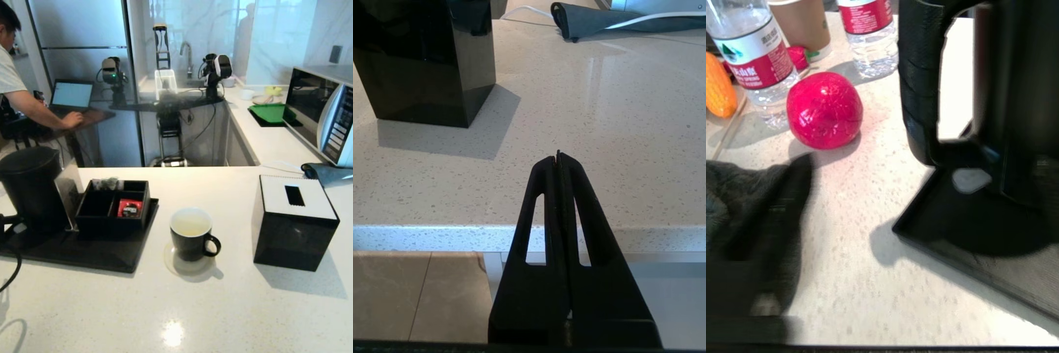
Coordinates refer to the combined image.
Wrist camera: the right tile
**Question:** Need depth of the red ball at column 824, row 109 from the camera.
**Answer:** 31.7 centimeters

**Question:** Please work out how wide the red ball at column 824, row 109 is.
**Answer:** 7.7 centimeters

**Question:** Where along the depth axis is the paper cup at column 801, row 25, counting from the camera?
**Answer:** 46.9 centimeters

